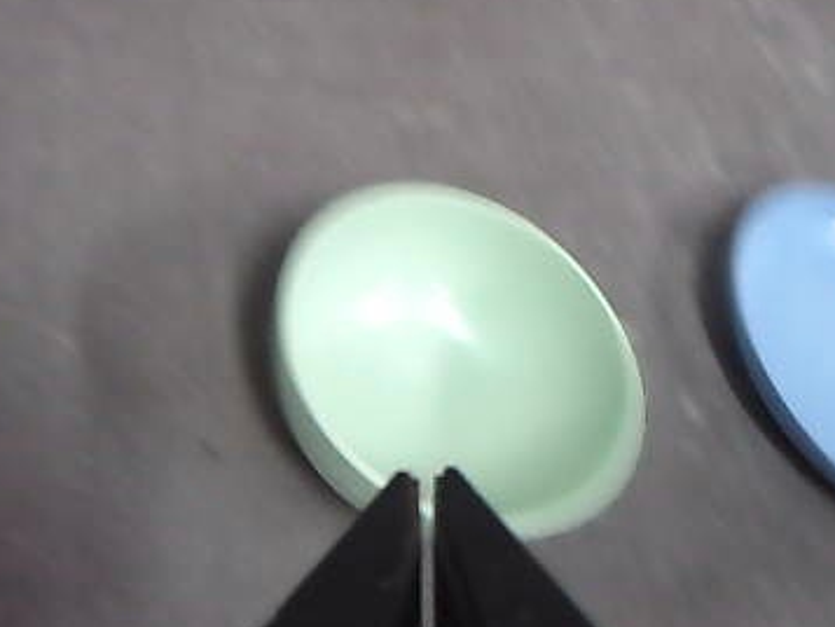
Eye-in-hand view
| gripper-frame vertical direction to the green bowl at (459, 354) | Down. |
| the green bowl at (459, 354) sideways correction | 1.1 centimetres right. |
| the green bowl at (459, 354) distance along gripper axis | 27.2 centimetres. |
